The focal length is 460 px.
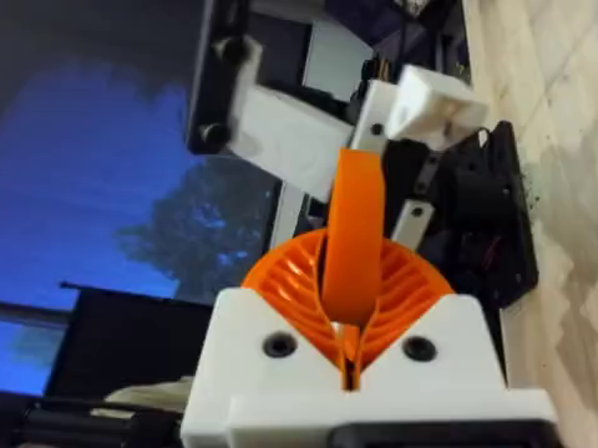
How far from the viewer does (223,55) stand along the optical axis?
0.317 meters

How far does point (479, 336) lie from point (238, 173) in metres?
2.279

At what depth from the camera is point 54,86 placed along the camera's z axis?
238.2 centimetres

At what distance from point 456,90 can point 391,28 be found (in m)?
0.771

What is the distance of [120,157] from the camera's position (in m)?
2.299

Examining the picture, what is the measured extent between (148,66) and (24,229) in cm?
103.4

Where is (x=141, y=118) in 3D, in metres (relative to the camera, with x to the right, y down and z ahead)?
(-0.799, -0.539, 2.388)

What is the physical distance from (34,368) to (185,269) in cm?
70.8

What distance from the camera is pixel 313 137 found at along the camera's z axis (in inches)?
12.62

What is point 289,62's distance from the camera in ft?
8.676

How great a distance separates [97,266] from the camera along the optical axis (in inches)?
83.20

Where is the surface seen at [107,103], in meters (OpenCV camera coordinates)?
(-0.965, -0.612, 2.386)

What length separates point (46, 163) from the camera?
224.3 centimetres

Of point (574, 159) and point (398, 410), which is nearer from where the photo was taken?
point (398, 410)

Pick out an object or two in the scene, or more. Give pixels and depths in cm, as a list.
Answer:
- holder [431,102]: 22.8 cm

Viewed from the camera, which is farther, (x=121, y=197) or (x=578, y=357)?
(x=121, y=197)

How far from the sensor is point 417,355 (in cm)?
13.0

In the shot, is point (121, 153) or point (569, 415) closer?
point (569, 415)
